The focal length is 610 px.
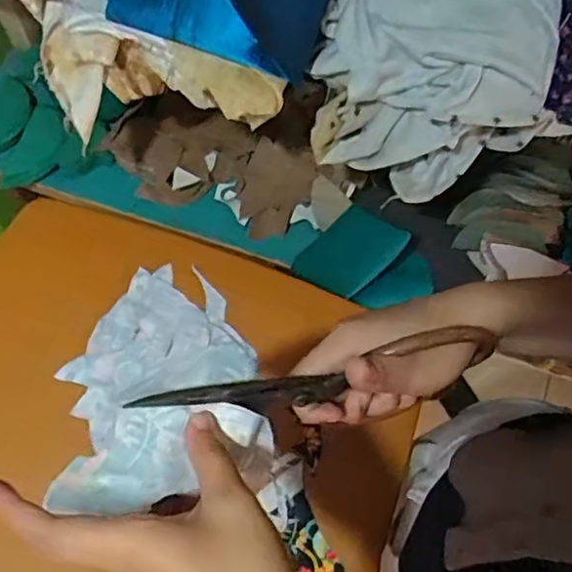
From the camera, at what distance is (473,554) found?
0.338 metres

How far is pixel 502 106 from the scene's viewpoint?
474 mm

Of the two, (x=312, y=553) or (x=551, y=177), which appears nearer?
(x=312, y=553)

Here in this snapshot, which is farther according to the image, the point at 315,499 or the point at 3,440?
the point at 3,440

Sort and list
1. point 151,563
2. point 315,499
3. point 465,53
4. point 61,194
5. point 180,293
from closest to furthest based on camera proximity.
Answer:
point 151,563 → point 465,53 → point 315,499 → point 180,293 → point 61,194

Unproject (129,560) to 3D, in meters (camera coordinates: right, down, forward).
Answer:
(-0.062, 0.109, 0.241)

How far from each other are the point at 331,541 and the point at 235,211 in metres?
0.413

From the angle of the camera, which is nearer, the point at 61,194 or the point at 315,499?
the point at 315,499

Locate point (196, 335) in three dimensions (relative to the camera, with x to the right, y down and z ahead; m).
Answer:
(-0.088, 0.049, 0.601)

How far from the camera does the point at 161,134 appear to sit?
2.550 ft

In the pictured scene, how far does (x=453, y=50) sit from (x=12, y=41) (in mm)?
684

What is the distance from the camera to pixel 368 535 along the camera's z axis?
21.03 inches

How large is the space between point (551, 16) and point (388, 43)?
0.125 meters

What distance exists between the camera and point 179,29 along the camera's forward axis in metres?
0.512

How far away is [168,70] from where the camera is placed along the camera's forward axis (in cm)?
54.9

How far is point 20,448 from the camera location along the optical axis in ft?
2.827

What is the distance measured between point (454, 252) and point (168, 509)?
0.550 metres

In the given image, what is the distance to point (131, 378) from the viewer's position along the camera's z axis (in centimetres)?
58.6

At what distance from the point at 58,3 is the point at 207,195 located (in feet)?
0.959

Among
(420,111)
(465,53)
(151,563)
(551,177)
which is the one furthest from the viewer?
(551,177)

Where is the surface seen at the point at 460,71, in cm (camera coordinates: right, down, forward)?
(12.9, -15.9, 45.9)

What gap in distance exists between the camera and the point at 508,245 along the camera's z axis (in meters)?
0.713

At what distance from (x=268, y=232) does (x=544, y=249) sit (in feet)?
1.103
